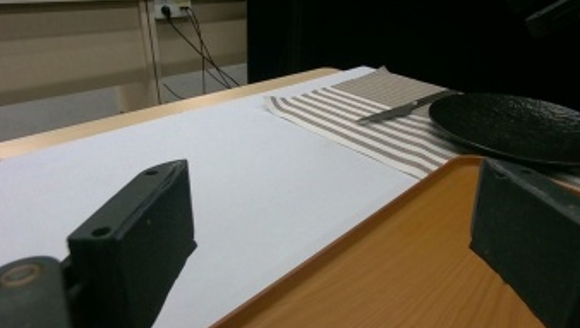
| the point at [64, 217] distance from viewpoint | 29.9cm |
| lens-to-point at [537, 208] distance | 7.6cm |
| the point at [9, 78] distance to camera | 113.1cm |
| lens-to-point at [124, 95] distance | 136.9cm |
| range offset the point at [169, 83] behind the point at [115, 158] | 108.0cm |
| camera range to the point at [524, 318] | 22.0cm |
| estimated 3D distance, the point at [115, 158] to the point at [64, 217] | 9.8cm |
